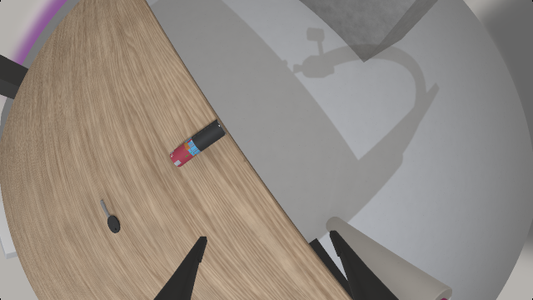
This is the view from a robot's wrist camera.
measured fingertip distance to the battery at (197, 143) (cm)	13
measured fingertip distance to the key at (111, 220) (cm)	26
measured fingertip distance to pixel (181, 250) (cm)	16
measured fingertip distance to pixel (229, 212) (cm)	10
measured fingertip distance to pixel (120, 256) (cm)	27
